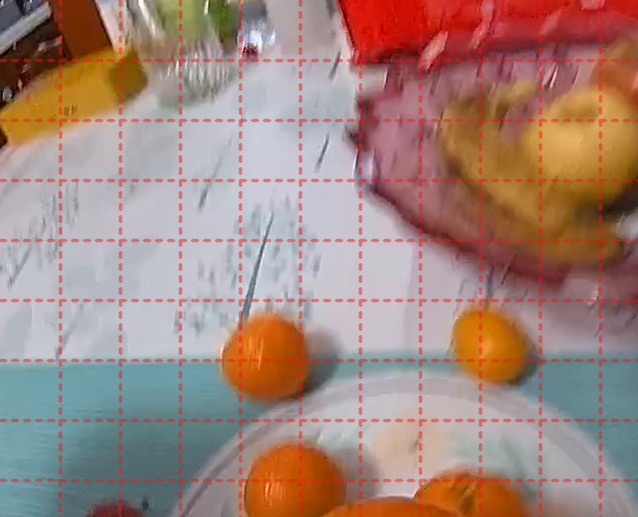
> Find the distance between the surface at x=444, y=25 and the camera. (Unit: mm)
472
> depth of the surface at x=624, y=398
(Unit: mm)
220
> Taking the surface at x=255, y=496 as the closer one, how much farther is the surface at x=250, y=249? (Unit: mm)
162
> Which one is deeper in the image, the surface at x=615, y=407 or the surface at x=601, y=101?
surface at x=601, y=101
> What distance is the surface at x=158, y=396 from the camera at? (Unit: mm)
290
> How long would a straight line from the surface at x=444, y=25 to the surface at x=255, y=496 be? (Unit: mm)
417
